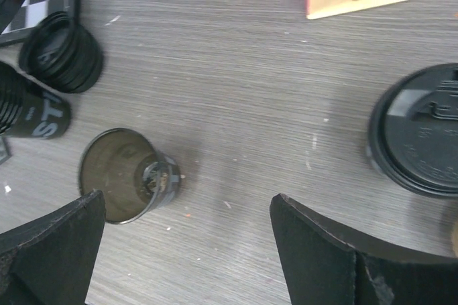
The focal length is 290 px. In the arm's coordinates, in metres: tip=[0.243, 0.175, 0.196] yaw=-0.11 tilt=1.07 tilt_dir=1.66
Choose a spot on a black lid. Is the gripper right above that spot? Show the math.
Black lid: pixel (426, 115)
Spot straight below the gripper: (245, 206)
Error right in the picture ~ 0.137 m
Error up in the picture ~ 0.055 m
Picture right, in the arm's axes = (cos(yaw), sin(yaw)) = (cos(-0.11), sin(-0.11)) = (0.994, -0.110)
Picture up, in the arm's axes = (-sin(yaw), cos(yaw)) = (0.110, 0.994)
Move = error right * picture right + error up * picture up = 0.137 * (0.994, -0.110) + 0.055 * (0.110, 0.994) = (0.142, 0.040) m
New position = tip + move = (0.243, 0.175) + (0.142, 0.040) = (0.385, 0.215) m
Length of the move = sqrt(0.142**2 + 0.040**2) = 0.148 m
Lined up (within 0.02 m)? 0.148 >= 0.02, so no
